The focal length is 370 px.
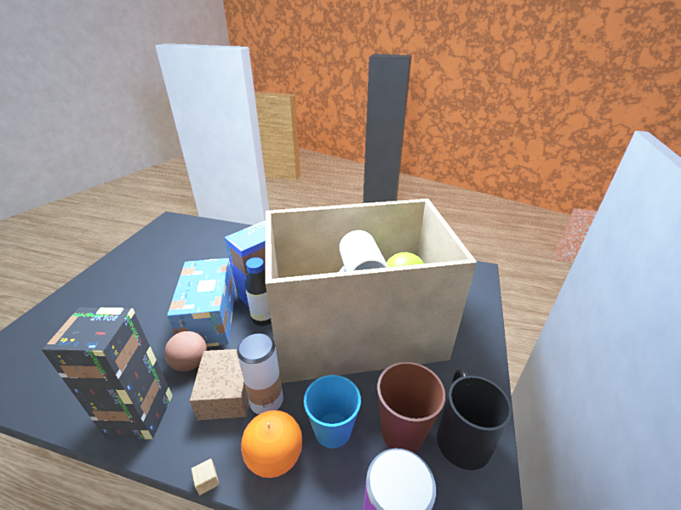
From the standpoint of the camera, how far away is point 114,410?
49.6 centimetres

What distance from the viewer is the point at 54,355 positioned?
0.43m

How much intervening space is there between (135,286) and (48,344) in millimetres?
403

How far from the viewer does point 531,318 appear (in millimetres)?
1926

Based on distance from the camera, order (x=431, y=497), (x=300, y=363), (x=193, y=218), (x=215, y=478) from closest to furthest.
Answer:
1. (x=431, y=497)
2. (x=215, y=478)
3. (x=300, y=363)
4. (x=193, y=218)

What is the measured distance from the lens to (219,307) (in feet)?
2.09

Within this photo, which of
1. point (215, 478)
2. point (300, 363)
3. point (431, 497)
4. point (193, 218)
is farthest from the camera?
point (193, 218)

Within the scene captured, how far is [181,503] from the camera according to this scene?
4.028 ft

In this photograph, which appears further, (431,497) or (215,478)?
(215,478)

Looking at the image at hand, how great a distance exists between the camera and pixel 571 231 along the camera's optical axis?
2.20 metres

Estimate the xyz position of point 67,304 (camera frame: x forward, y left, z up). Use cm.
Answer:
(77.0, 57.3, -10.5)

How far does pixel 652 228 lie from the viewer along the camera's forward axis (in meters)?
0.57

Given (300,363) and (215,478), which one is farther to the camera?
(300,363)

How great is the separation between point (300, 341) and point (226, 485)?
21.2 centimetres

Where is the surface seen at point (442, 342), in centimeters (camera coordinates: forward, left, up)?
(62.2, -17.3, -14.8)

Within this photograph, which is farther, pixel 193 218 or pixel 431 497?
pixel 193 218

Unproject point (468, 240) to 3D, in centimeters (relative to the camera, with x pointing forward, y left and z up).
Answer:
(252.2, -88.2, 9.7)

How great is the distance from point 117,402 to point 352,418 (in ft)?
1.03

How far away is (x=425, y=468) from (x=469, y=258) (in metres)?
0.28

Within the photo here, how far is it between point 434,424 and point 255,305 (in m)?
0.37

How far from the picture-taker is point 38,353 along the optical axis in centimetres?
66.7

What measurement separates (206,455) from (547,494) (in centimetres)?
71.4

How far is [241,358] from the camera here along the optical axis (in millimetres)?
497
